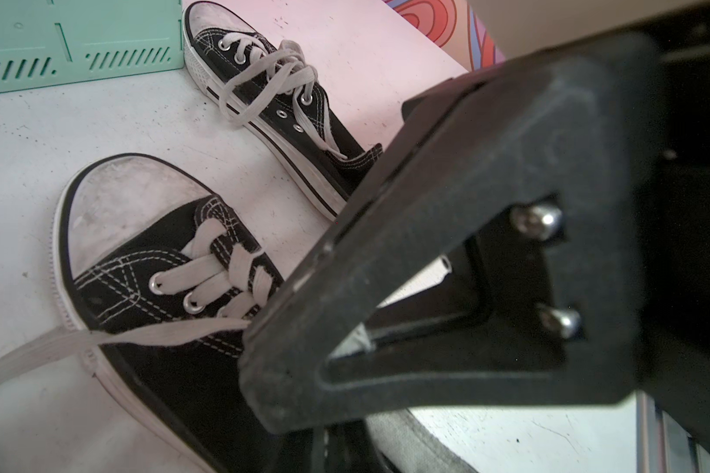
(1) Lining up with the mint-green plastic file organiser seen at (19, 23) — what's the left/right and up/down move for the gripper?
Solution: Move 18.3 cm left and 10.3 cm up to align with the mint-green plastic file organiser seen at (19, 23).
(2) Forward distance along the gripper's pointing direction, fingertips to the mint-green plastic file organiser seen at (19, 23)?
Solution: Approx. 14.0 cm.
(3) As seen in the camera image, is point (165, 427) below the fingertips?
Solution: Yes.
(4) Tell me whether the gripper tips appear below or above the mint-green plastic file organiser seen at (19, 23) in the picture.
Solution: The gripper tips appear below the mint-green plastic file organiser seen at (19, 23) in the picture.
